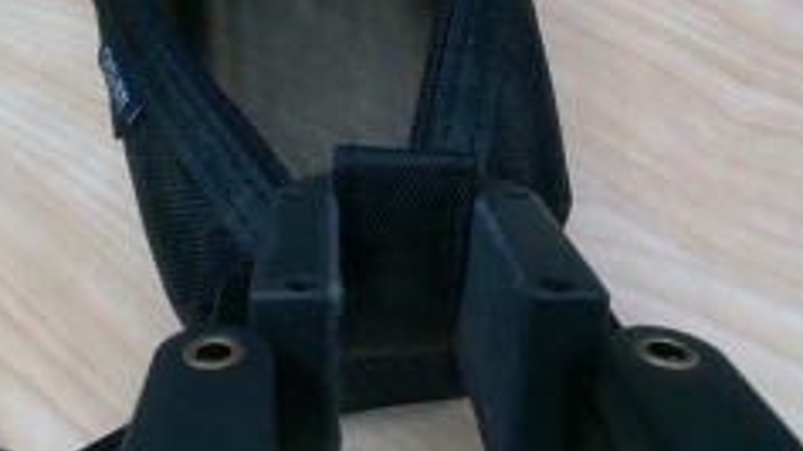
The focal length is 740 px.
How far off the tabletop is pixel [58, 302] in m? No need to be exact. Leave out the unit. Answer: 0.00
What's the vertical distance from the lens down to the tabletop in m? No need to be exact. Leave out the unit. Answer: 0.15
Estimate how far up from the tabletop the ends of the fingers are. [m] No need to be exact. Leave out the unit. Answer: 0.06
